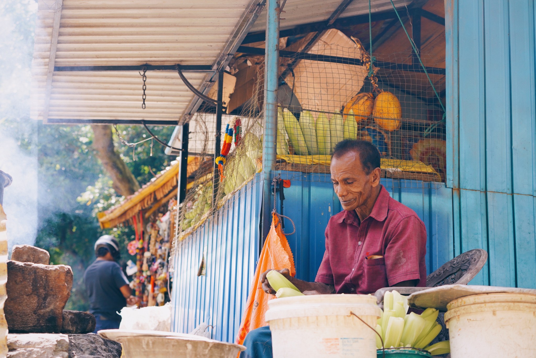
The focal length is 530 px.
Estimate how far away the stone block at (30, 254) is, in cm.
358.2
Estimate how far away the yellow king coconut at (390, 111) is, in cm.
481.6
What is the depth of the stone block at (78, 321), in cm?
344.5
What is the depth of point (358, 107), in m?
4.996
